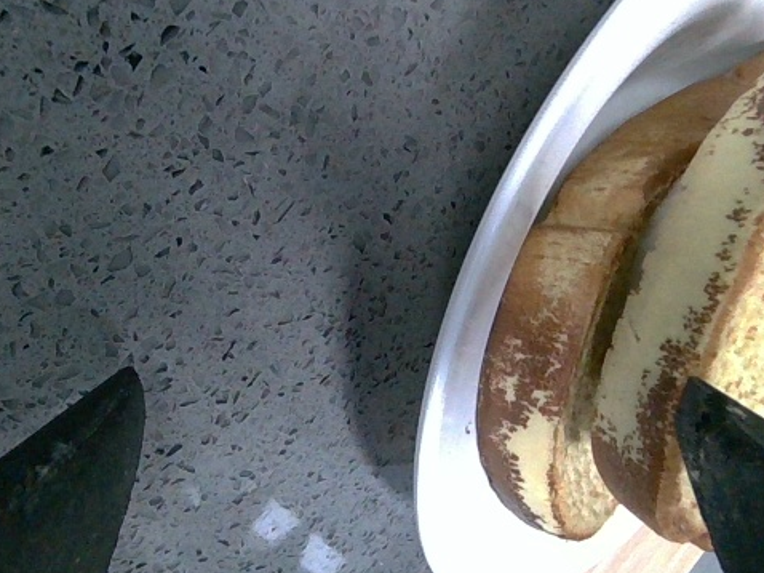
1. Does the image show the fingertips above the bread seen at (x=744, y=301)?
No.
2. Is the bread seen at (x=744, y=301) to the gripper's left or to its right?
Confirmed: right.
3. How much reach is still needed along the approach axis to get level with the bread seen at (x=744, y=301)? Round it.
Still 0.01m.
